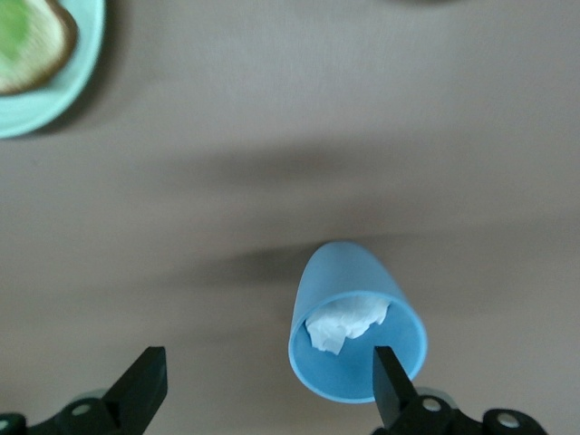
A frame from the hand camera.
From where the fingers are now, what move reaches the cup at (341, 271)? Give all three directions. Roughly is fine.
Right 0.04 metres / up 0.02 metres / forward 0.07 metres.
